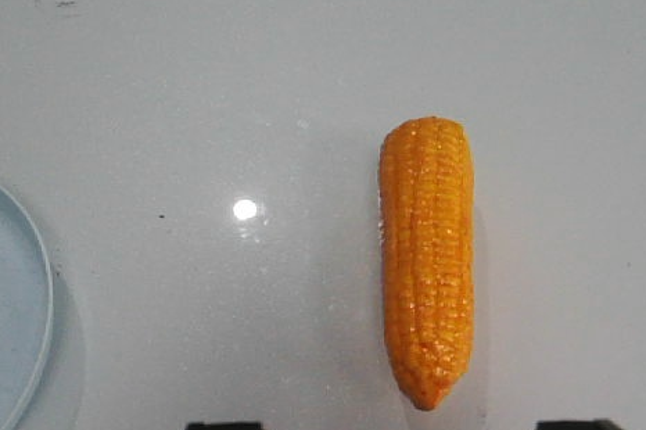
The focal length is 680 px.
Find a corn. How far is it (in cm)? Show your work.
Position in the image: (427, 257)
Opposite edges: (425, 118), (430, 409)
Span in the image = √((430 − 425)² + (409 − 118)²) = 291 px
Physical span ≈ 13.1 cm
Depth = focal length × physical span / span in the image = 680 × 13.1 / 291 = 30.6 cm
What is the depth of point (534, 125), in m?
0.37
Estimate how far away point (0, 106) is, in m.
0.37
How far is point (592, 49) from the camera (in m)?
0.39
